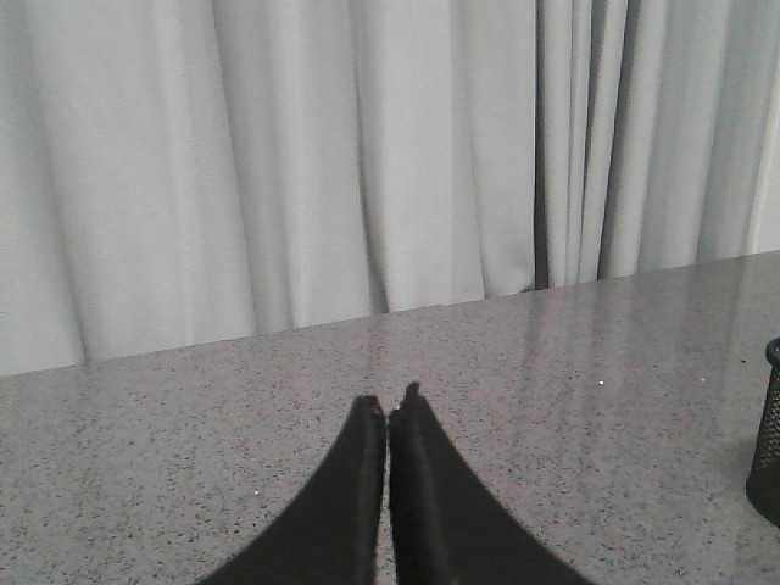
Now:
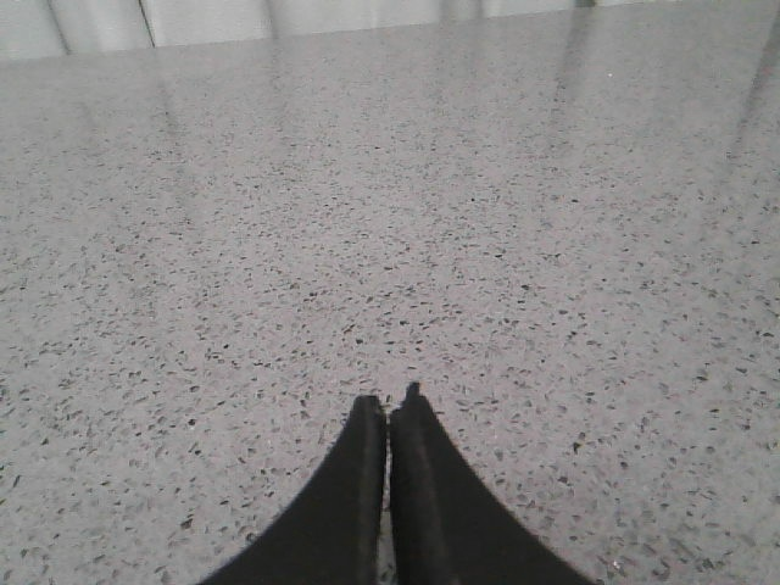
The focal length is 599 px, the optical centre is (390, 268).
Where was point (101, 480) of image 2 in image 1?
out of view
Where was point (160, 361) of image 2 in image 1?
out of view
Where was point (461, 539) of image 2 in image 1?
on the gripper
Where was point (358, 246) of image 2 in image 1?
out of view
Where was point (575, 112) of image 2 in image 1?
hidden
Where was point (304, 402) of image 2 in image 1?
out of view
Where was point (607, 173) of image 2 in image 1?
hidden
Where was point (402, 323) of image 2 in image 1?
out of view
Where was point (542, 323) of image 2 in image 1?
out of view
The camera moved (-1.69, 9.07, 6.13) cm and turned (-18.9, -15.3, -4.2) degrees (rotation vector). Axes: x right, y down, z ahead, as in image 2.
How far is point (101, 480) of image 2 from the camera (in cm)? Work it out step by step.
In image 1: out of view, so can't triangulate
Estimated depth ≈ 16.5 cm
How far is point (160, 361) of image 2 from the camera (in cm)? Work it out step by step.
In image 1: out of view, so can't triangulate
Estimated depth ≈ 20.3 cm
